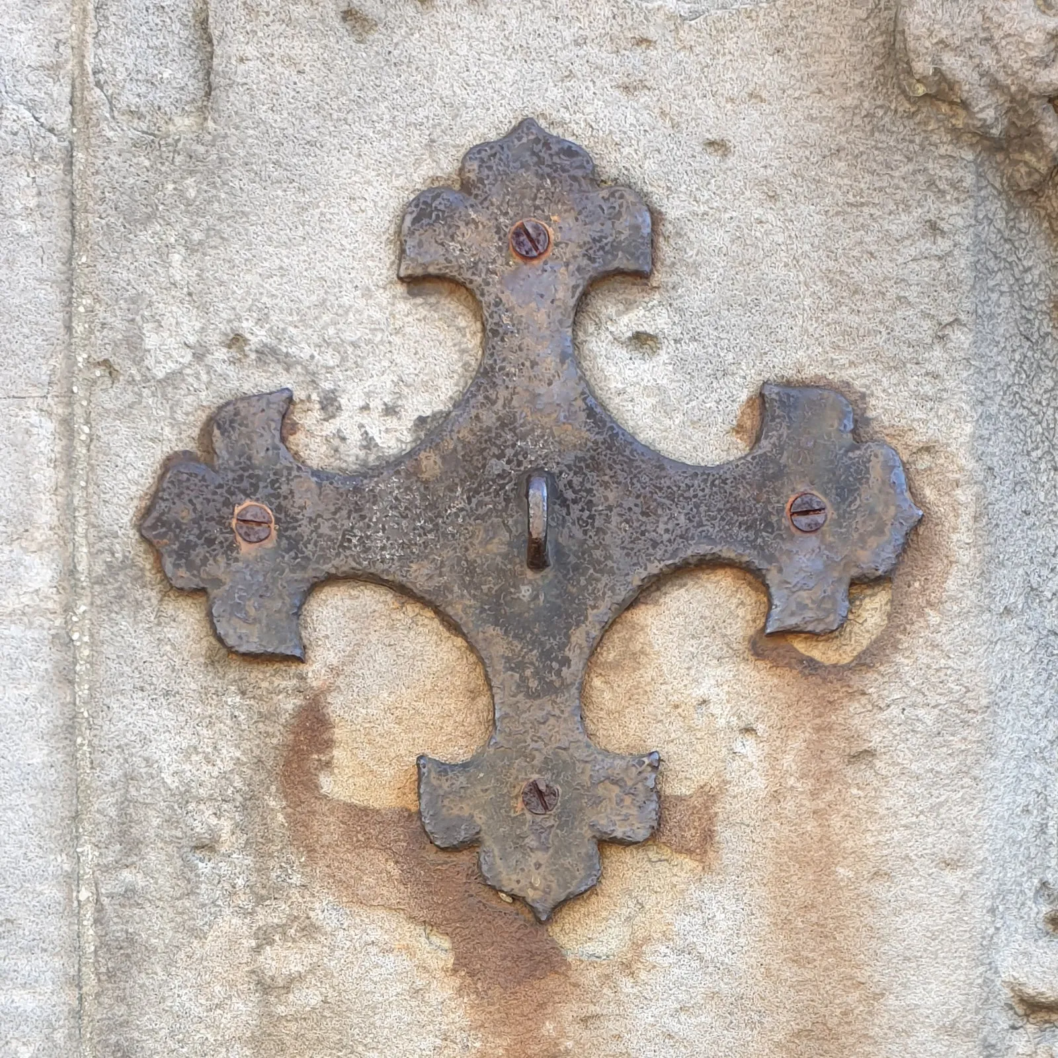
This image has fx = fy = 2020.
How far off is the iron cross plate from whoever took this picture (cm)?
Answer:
about 61.0 centimetres
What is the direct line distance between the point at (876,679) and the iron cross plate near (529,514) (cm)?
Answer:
about 12.2 centimetres
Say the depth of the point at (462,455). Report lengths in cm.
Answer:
about 63.5 centimetres
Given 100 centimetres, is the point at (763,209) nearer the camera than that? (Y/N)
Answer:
Y
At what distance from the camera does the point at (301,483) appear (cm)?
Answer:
about 63.3 centimetres
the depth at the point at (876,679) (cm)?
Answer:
about 63.2 centimetres
